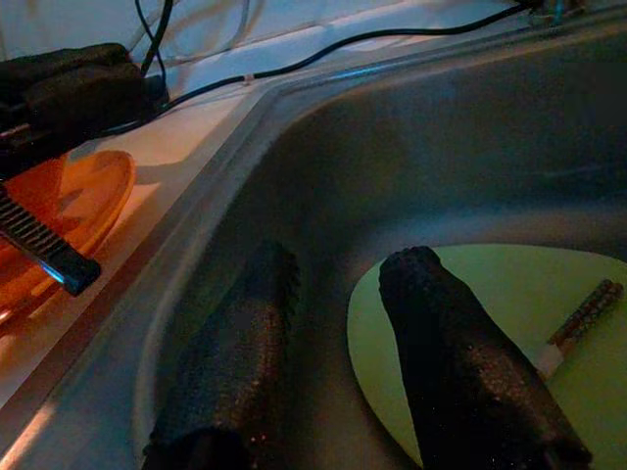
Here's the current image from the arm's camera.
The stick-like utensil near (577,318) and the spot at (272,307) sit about 243 mm from each other.
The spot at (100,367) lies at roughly 134 mm from the camera.
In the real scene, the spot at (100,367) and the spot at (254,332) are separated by 99 mm, point to point.
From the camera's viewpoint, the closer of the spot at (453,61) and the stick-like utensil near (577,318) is the stick-like utensil near (577,318).
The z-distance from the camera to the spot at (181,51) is 438 mm.
